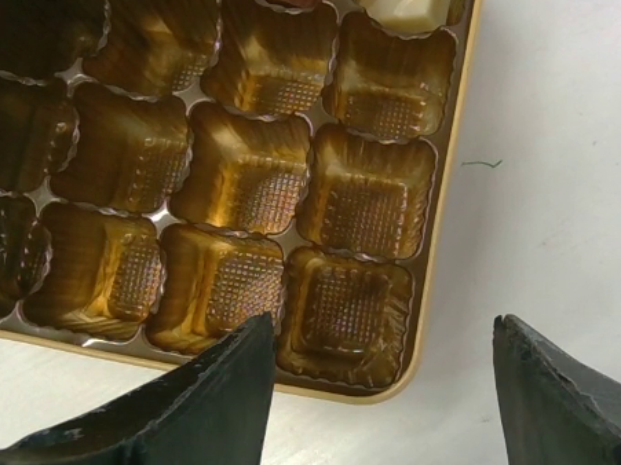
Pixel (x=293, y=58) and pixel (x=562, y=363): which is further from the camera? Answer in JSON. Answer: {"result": "pixel (x=293, y=58)"}
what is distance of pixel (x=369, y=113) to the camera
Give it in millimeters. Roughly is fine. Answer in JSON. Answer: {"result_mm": 250}
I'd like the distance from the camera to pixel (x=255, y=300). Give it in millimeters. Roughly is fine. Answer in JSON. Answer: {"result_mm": 240}
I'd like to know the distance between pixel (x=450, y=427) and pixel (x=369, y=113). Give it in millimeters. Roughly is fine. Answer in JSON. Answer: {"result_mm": 133}
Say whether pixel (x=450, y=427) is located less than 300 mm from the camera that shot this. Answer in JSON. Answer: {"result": true}
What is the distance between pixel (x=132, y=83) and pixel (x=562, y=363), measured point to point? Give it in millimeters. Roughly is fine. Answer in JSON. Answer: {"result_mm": 200}
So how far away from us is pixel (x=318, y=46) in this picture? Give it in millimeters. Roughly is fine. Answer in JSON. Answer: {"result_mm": 234}
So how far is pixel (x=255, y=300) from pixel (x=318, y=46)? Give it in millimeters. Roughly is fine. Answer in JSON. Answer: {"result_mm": 102}
